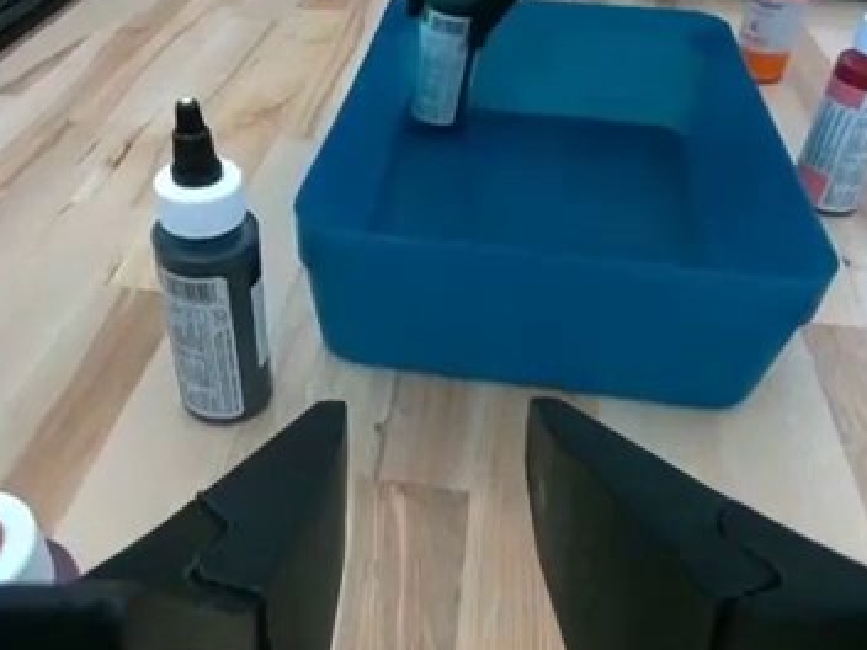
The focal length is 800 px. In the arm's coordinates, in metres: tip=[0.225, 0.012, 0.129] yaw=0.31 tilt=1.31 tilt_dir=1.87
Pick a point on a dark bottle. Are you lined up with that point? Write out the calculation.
Dark bottle: at (208, 230)
Going straight down, the gripper lands: below the image
Error right in the image ≈ -0.059 m
Error up in the image ≈ 0.137 m
Image right, in the arm's axes = (cos(yaw), sin(yaw)) = (cos(0.31), sin(0.31)) = (0.952, 0.305)
Image up, in the arm's axes = (-sin(yaw), cos(yaw)) = (-0.305, 0.952)
Move = error right × image right + error up × image up = -0.059 × (0.952, 0.305) + 0.137 × (-0.305, 0.952) = (-0.098, 0.112) m
Target = tip + move = (0.225, 0.012) + (-0.098, 0.112) = (0.127, 0.124) m
Length of the move = √((-0.098)² + 0.112²) = 0.149 m
Lined up (within 0.02 m)? 0.149 ≥ 0.02, so no
